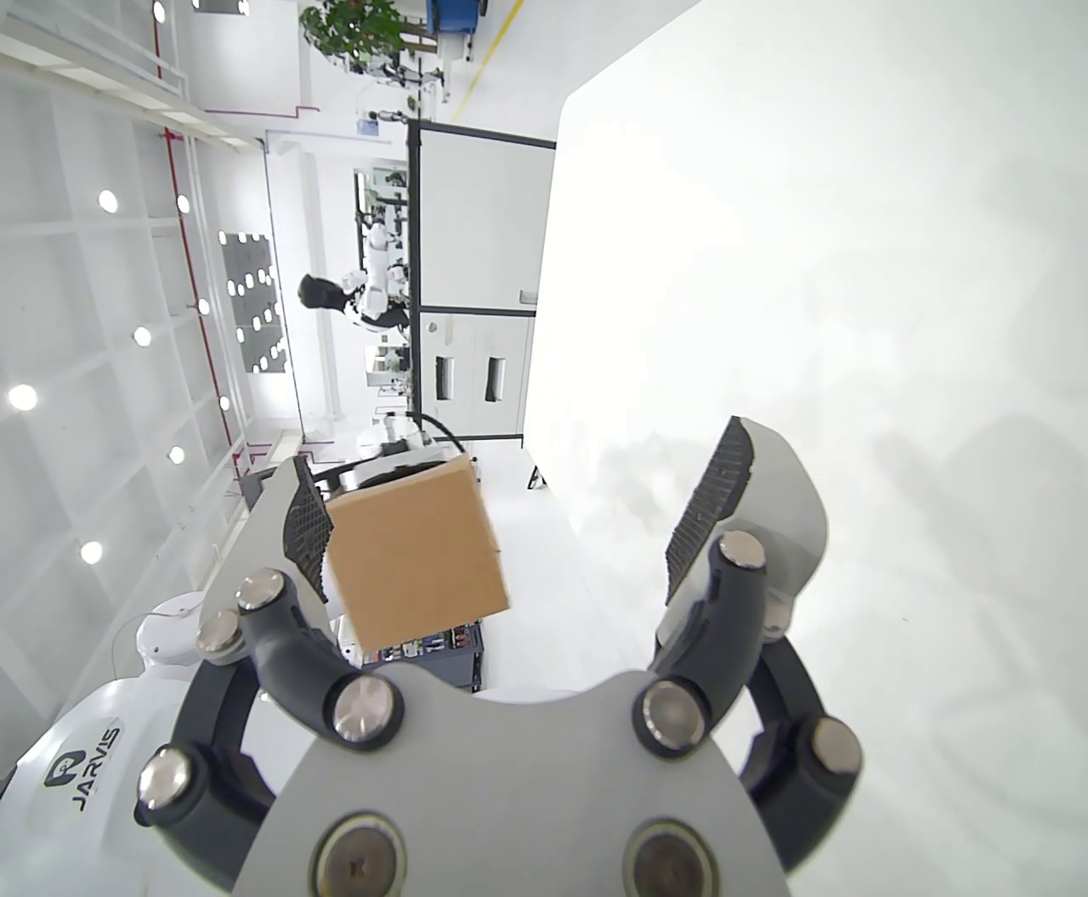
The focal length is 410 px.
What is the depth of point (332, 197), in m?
5.726
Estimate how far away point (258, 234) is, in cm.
572.0
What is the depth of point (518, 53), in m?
2.848
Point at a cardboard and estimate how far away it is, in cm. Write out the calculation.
Position in the image: (413, 555)
Edge pixels: (336, 580), (491, 529)
Size in the image = √((491 - 336)² + (580 - 529)²) = 163 px
Real size ≈ 8.2 cm
Distance from the camera = focal length × real size / size in the image = 410 × 8.2 / 163 = 20.6 cm
